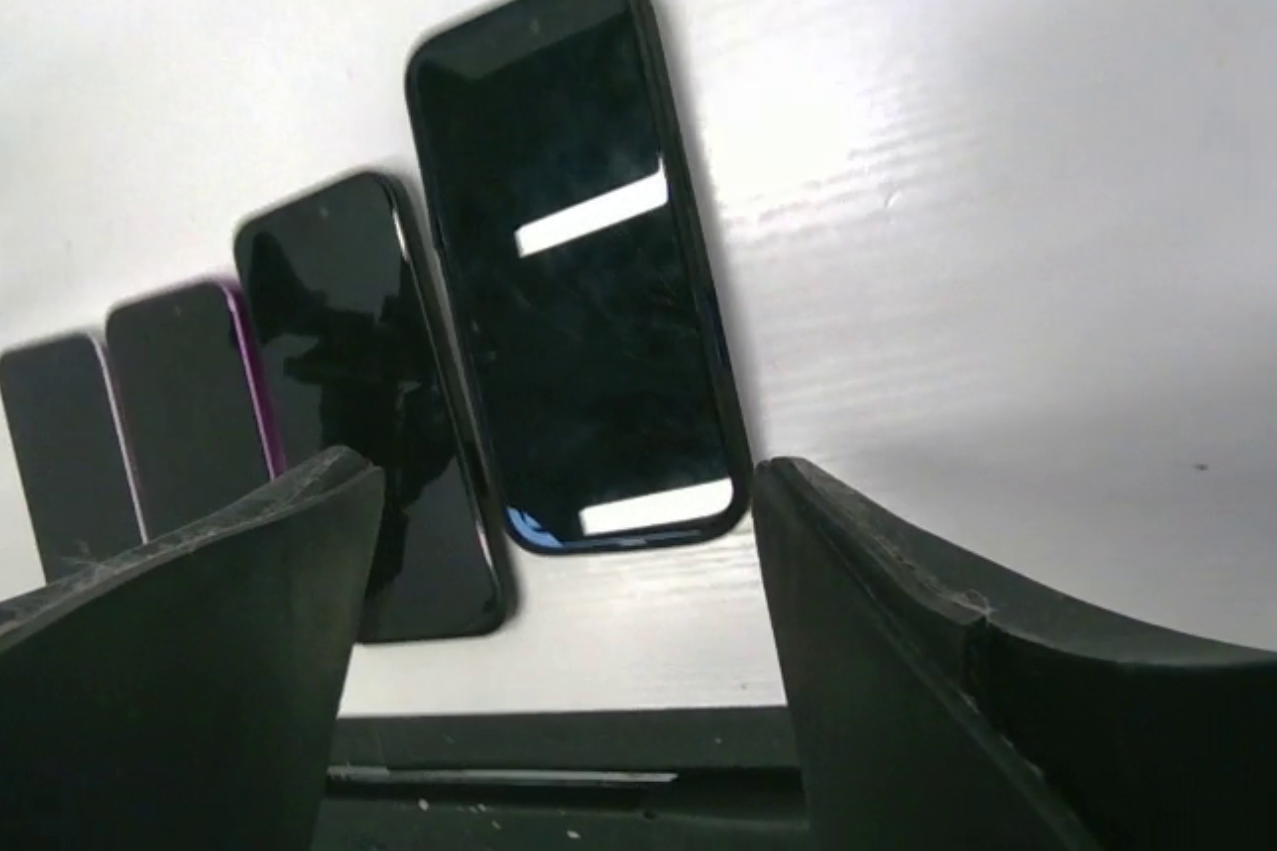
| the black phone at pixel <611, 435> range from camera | 23.4 cm. |
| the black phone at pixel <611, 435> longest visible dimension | 15.3 cm. |
